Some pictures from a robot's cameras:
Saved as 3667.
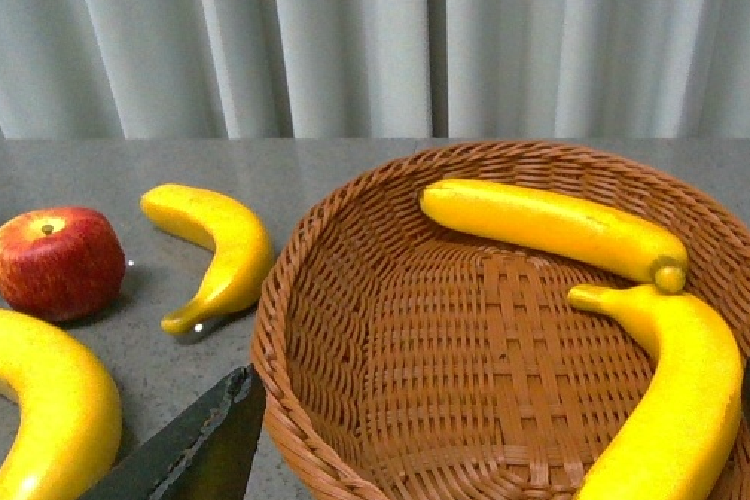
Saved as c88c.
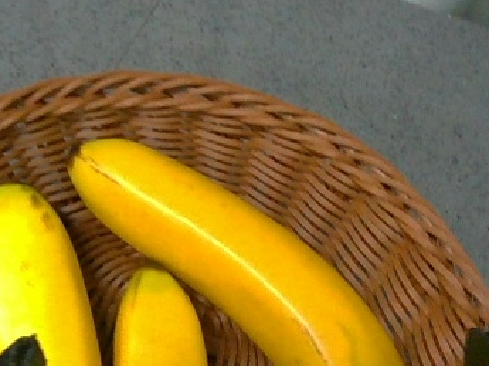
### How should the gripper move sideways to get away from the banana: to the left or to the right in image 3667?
left

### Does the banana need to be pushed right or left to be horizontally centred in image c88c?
left

